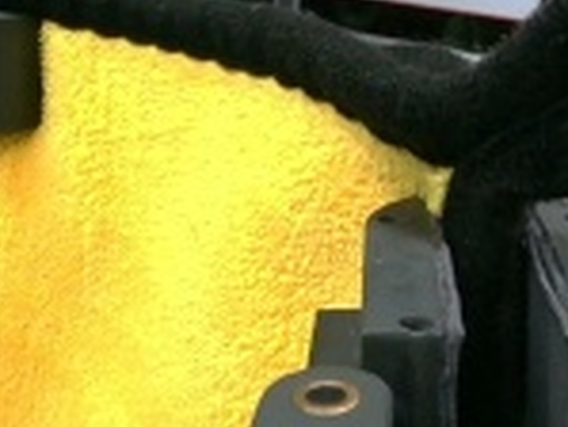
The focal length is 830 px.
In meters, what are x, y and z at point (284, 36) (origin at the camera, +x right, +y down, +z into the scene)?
(0.001, -0.028, 0.133)

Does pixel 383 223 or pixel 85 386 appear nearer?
pixel 383 223

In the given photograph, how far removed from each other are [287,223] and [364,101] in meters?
0.031

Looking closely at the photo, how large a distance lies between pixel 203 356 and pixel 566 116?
81 millimetres

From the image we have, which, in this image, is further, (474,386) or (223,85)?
(223,85)

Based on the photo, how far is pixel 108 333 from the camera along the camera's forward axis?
0.160m

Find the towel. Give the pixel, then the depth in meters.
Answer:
[112, 272], 0.160 meters

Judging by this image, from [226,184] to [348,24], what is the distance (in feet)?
4.828

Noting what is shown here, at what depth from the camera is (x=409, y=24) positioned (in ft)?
4.834

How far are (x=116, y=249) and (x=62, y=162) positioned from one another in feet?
0.072

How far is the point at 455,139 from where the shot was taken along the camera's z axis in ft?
0.314

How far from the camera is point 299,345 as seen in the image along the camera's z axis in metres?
0.131

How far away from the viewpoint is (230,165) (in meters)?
0.147

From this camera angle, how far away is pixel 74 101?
0.169m

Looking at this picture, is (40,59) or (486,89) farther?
(40,59)

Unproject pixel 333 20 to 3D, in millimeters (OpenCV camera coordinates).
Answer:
(101, -370, 1594)

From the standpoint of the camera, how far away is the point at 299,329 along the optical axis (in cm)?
13.2

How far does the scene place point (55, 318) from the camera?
167 mm
